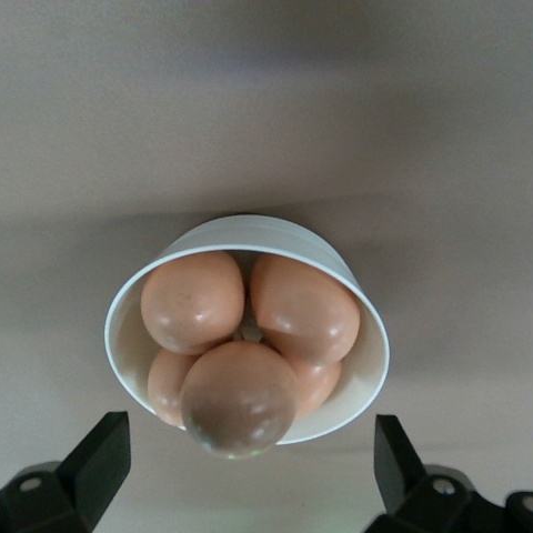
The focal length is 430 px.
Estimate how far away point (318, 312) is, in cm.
16.2
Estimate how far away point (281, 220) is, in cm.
18.6
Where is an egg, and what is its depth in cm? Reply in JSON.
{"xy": [194, 293], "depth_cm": 16.1}
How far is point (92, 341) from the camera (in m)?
0.24
